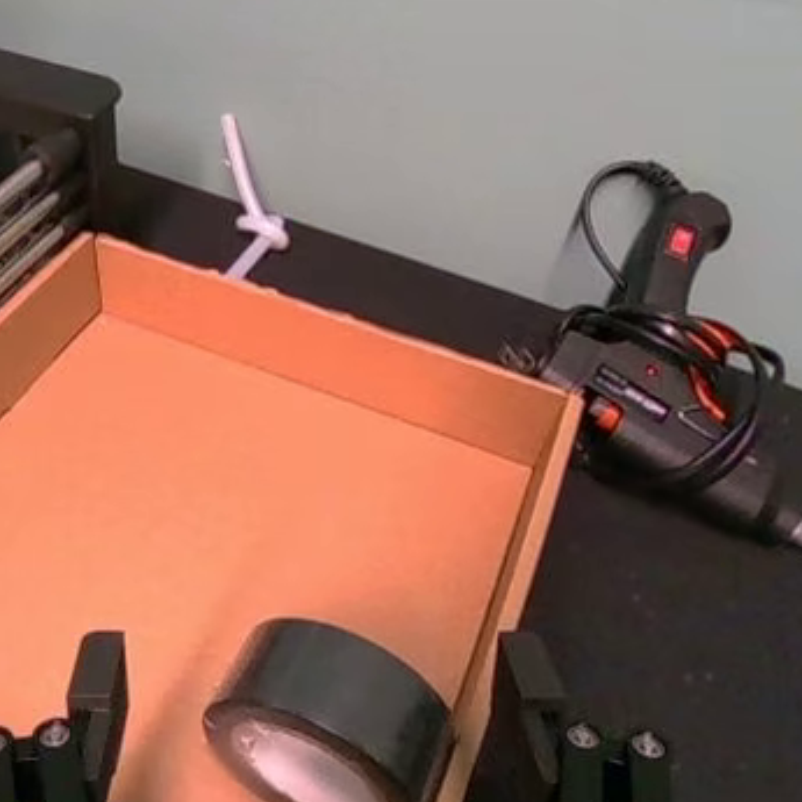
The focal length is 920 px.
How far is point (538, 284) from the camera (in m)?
0.421
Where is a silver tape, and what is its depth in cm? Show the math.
Position in the image: (331, 724)
Endpoints: (228, 676), (438, 781)
Span in pixels = √((438 - 228)² + (781 - 676)²) = 235 px
Real span ≈ 5.4 cm
Distance from the camera = focal length · real span / span in pixels = 920 · 5.4 / 235 = 21.1 cm
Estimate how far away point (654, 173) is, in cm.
36.3
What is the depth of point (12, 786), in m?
0.148
